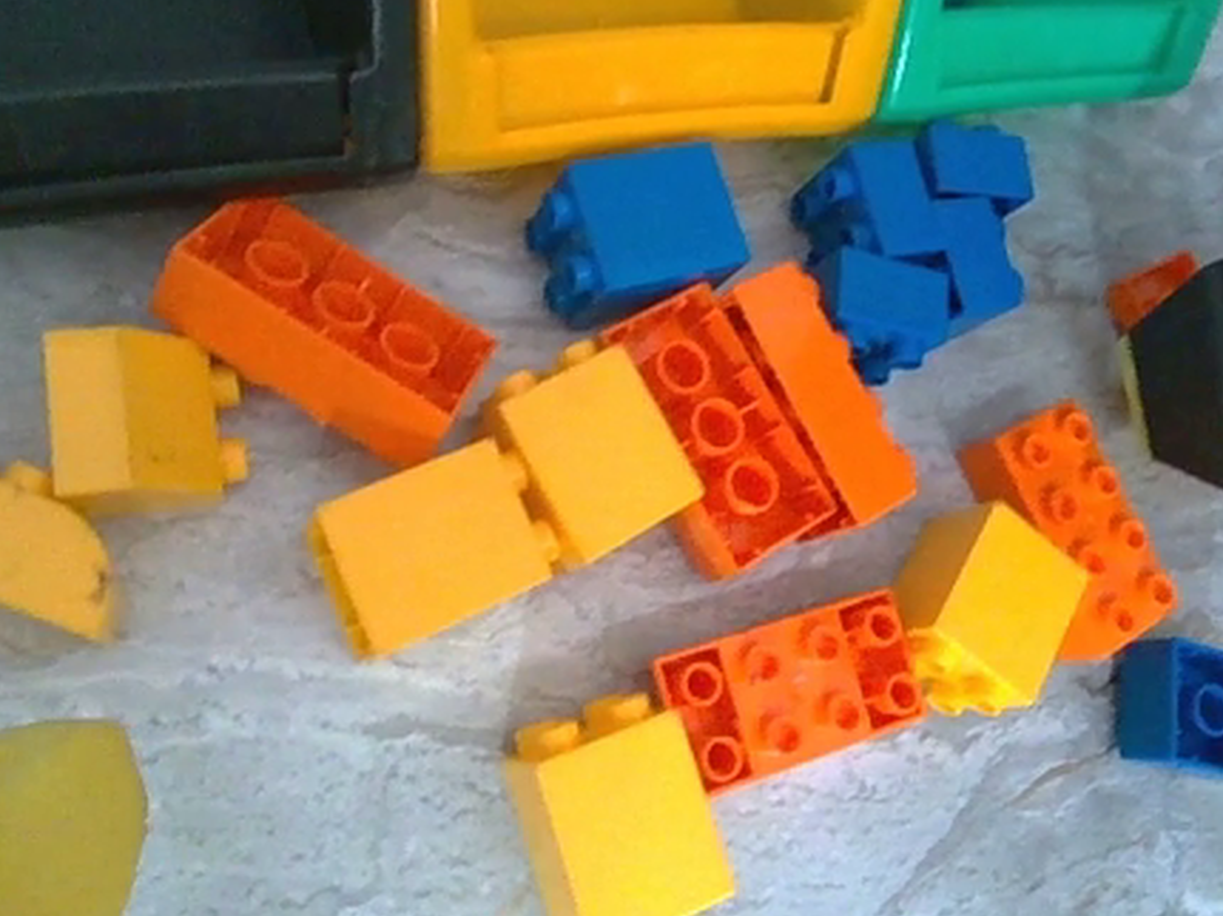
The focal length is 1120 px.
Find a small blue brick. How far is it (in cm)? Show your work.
Pixel: (1187, 698)
Endpoints: (1177, 768), (1202, 645)
Apparent span = sqrt((1202 - 1177)^2 + (768 - 645)^2) = 126 px
True span: about 3.3 cm
Distance = focal length * true span / apparent span = 1120 * 3.3 / 126 = 29.3 cm
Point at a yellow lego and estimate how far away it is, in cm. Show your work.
Pixel: (618, 826)
Endpoints: (529, 854), (704, 793)
Apparent span = sqrt((704 - 529)^2 + (854 - 793)^2) = 185 px
True span: about 3.8 cm
Distance = focal length * true span / apparent span = 1120 * 3.8 / 185 = 23.0 cm
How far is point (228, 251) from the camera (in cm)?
23.5
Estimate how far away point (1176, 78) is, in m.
0.34
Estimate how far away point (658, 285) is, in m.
0.26
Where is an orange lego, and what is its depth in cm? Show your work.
Pixel: (302, 314)
Endpoints: (184, 238), (457, 413)
Apparent span = sqrt((457 - 184)^2 + (413 - 238)^2) = 324 px
True span: about 6.4 cm
Distance = focal length * true span / apparent span = 1120 * 6.4 / 324 = 22.1 cm
